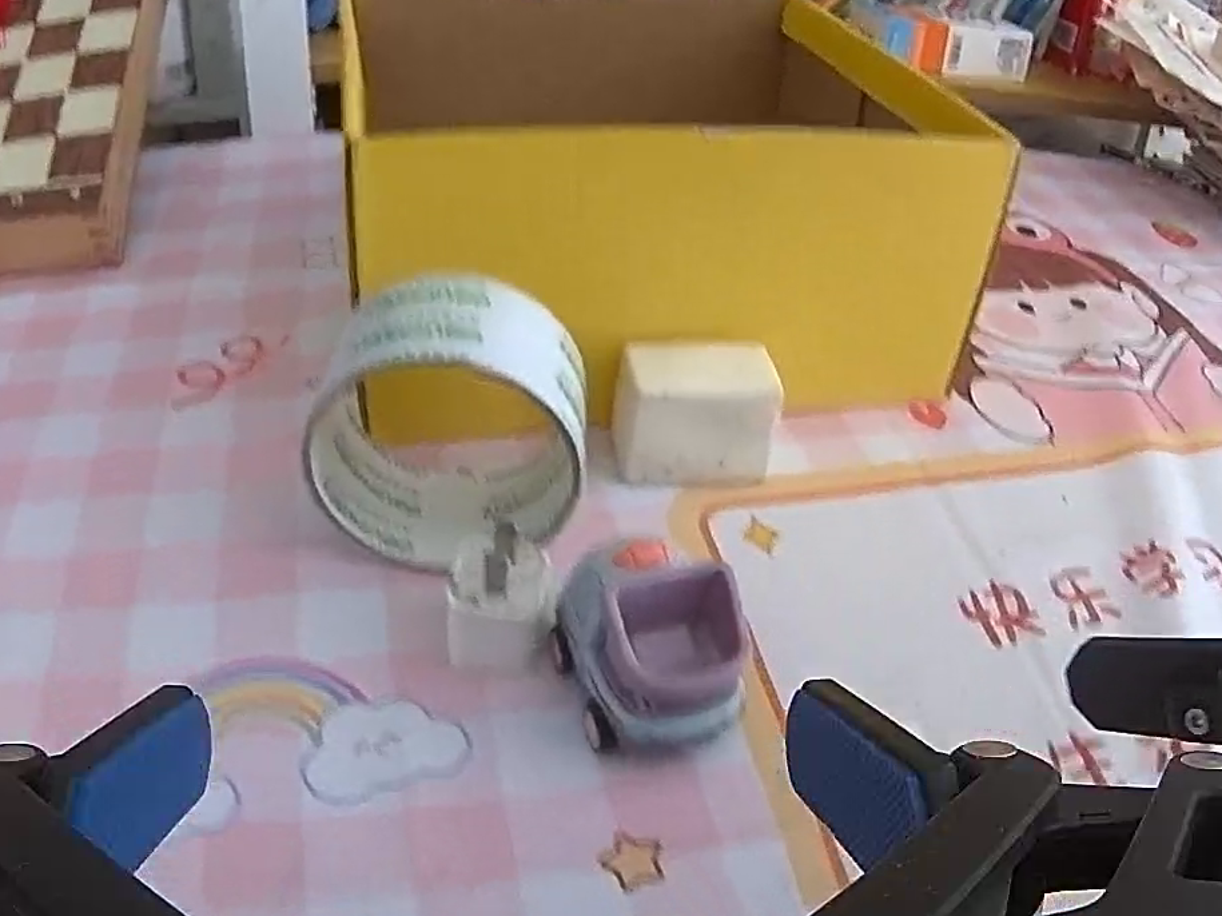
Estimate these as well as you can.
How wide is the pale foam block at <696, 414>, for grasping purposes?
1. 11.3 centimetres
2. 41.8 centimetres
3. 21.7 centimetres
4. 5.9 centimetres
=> 4. 5.9 centimetres
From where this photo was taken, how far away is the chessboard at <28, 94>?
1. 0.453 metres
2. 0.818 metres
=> 1. 0.453 metres
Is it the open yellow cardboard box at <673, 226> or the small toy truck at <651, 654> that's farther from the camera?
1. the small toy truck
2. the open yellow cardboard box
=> 2. the open yellow cardboard box
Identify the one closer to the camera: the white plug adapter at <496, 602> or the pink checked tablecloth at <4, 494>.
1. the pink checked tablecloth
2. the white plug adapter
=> 2. the white plug adapter
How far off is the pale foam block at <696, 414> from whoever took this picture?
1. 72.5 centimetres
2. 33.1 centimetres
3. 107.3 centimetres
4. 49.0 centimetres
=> 2. 33.1 centimetres
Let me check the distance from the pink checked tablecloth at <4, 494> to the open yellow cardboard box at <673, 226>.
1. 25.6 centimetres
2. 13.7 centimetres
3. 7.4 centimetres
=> 1. 25.6 centimetres
